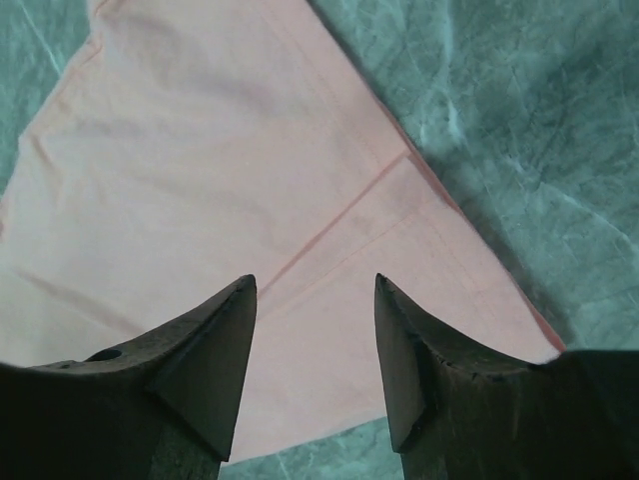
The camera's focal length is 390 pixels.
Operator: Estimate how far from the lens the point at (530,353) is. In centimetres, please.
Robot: Roughly 21.0 centimetres.
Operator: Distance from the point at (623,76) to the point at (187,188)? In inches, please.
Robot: Roughly 9.9 inches.
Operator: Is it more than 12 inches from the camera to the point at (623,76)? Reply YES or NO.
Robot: NO.
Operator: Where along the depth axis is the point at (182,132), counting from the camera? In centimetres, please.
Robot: Roughly 26.1 centimetres.
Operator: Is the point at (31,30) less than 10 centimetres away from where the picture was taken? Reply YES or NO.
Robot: NO.
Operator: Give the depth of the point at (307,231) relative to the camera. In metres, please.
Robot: Roughly 0.246 metres.
